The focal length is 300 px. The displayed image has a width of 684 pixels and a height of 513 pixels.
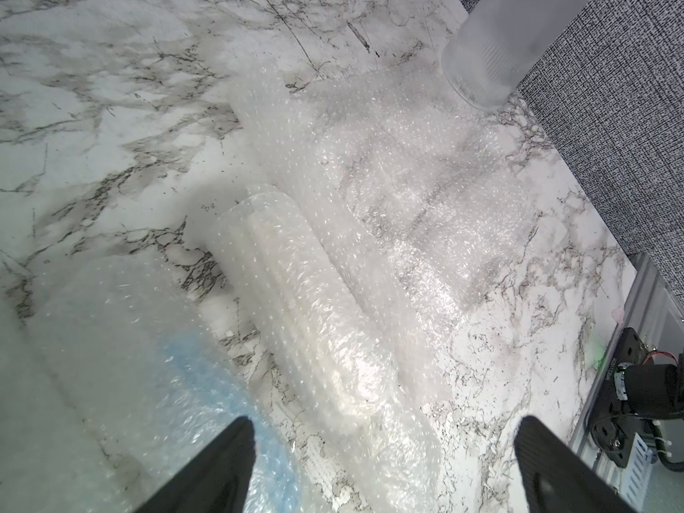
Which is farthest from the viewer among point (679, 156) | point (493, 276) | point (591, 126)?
point (591, 126)

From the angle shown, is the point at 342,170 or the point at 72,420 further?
the point at 342,170

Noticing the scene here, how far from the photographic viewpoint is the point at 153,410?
0.577 ft

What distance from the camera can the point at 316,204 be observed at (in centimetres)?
30.8

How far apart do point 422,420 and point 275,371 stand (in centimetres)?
12.0

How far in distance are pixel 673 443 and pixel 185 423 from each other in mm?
609

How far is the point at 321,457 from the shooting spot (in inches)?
9.54

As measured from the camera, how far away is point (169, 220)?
10.24 inches

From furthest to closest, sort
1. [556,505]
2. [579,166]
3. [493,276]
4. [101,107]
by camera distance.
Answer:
[579,166], [493,276], [101,107], [556,505]

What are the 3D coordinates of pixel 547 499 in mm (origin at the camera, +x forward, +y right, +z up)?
(71, 53, -59)

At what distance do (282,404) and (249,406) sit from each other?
56 mm

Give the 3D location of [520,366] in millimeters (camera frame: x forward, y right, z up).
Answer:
(336, 215, -123)

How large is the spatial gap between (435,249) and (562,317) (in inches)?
8.74

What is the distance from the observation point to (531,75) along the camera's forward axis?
0.553m

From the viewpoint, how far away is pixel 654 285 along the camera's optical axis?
1.646ft

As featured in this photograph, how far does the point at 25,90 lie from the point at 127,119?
5.9 cm

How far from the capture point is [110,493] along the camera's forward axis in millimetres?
165

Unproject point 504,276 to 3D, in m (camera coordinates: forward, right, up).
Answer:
(0.370, 0.213, -0.025)

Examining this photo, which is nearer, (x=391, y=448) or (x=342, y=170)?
(x=391, y=448)

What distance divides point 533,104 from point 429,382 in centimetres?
57.7

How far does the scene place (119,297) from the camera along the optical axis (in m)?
0.193

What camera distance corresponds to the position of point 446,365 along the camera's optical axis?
0.302 metres

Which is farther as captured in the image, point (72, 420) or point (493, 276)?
point (493, 276)
